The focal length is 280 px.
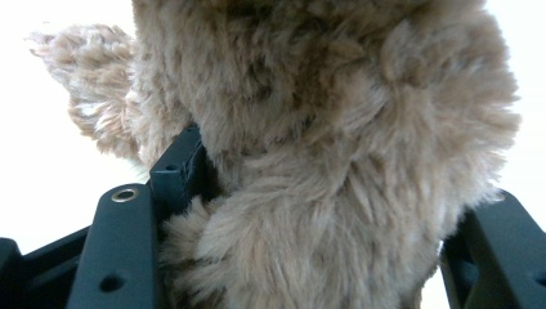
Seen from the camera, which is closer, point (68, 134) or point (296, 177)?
point (296, 177)

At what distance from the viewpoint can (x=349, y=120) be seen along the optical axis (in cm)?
6.2

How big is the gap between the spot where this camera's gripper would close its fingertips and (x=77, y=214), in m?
0.125

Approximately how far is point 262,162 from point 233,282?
1.11 inches

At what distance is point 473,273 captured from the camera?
0.067 m

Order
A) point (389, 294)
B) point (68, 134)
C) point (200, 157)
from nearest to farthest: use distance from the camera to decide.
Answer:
point (389, 294)
point (200, 157)
point (68, 134)

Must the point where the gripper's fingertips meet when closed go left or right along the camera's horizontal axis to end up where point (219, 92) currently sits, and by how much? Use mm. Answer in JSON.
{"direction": "left", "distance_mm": 19}

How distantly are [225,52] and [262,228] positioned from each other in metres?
0.044

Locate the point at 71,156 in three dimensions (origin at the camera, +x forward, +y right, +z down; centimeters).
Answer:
(16.9, -12.3, 0.1)

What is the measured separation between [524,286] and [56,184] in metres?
0.202

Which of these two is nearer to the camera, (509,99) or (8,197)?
(509,99)

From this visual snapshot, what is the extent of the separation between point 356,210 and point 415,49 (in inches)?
1.46

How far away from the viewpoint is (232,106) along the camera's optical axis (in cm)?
7.4

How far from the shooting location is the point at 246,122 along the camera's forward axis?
0.240 feet

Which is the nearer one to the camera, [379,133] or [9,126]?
[379,133]

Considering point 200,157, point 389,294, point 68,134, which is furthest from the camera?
point 68,134

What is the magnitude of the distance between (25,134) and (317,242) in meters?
0.206

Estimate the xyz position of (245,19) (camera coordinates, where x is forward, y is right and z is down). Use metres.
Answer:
(0.066, -0.007, -0.032)

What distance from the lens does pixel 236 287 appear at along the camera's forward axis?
0.061 metres

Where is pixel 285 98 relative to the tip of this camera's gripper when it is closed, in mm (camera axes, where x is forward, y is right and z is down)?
(-40, -2, -9)

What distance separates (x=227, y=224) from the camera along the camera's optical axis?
0.066m

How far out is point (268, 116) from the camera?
70 mm

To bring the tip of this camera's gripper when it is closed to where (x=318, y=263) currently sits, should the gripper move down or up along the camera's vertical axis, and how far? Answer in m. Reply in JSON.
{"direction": "down", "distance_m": 0.028}

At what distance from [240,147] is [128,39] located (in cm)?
10.3

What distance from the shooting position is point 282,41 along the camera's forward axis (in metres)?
0.065

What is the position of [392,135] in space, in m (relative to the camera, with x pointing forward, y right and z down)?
(0.060, 0.026, -0.004)

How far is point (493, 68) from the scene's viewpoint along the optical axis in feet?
0.198
